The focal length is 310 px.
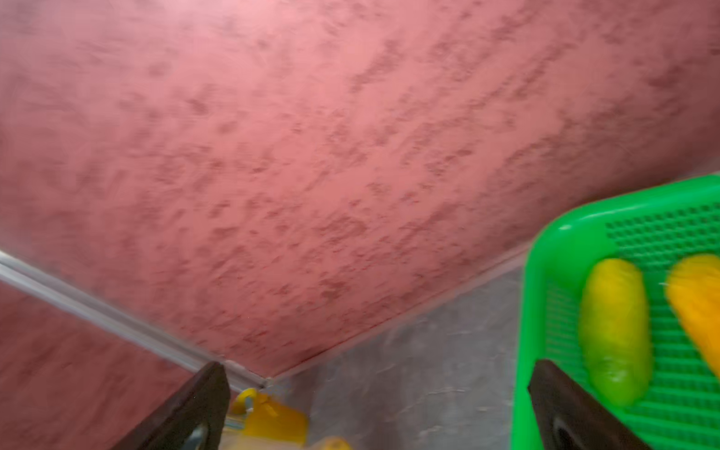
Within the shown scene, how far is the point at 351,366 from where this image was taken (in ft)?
1.931

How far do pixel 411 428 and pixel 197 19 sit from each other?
0.515 meters

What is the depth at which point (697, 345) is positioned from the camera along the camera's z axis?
0.224 m

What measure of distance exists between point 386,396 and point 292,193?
32.0cm

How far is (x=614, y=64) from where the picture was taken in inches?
11.17

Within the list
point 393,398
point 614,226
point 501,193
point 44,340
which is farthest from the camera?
point 44,340

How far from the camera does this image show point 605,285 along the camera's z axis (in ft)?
0.903

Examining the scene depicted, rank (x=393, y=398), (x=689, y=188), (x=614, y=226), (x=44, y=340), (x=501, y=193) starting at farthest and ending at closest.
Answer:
(x=44, y=340) → (x=393, y=398) → (x=501, y=193) → (x=614, y=226) → (x=689, y=188)

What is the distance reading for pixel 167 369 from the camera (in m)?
0.741

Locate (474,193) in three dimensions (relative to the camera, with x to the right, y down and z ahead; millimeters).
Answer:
(153, -40, 398)

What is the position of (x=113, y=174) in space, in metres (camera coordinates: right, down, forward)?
(-0.348, -0.068, 0.458)

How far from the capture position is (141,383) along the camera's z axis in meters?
0.698

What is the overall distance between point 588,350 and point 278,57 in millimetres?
395

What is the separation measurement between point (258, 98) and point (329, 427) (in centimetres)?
49.5

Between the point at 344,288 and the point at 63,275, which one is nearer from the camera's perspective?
the point at 344,288

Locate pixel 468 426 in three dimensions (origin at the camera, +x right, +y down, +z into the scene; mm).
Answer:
(129, 219, 368)

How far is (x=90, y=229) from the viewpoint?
545mm

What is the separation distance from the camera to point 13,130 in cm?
43.3

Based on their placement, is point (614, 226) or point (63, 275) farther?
point (63, 275)

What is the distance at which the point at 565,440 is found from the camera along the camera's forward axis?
78 mm

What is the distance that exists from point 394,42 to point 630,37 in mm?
224

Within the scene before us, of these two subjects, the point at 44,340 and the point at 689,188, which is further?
the point at 44,340

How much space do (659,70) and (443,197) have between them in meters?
0.250
